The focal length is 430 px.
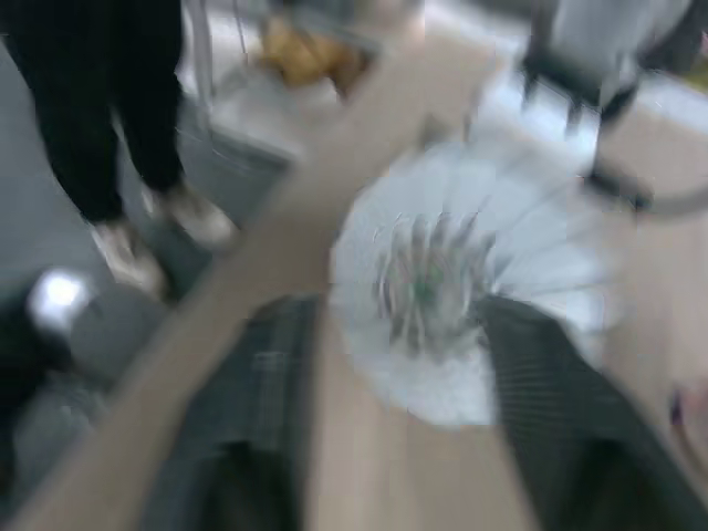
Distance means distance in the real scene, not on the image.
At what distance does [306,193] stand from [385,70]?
19.7 cm

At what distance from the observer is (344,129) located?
0.355m

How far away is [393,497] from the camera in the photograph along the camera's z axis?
207 mm

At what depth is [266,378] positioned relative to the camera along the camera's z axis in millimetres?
65

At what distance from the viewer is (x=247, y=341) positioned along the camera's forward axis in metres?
0.071

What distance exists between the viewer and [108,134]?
0.815m

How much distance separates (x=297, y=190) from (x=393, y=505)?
20.3 centimetres

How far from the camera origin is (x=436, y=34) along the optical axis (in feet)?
1.609

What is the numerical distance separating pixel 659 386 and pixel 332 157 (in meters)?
0.278

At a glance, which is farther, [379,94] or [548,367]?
[379,94]

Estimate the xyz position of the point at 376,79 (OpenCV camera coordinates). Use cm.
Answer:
(2.1, -18.0, 41.1)

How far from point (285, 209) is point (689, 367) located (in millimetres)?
301

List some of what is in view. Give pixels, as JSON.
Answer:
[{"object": "shuttlecock", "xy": [433, 322]}]

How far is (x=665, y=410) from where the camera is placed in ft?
0.895

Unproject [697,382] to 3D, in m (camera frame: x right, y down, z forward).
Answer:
(0.236, 0.079, 0.292)

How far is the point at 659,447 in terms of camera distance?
0.211 ft
